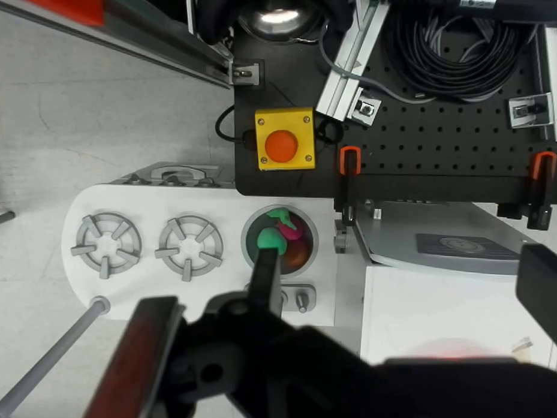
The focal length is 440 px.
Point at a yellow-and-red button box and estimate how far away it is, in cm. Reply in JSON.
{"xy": [264, 128], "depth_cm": 54.9}
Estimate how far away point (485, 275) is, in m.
0.533
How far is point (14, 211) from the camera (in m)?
1.391
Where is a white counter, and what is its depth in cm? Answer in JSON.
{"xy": [208, 198], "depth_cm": 91.8}
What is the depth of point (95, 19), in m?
0.186
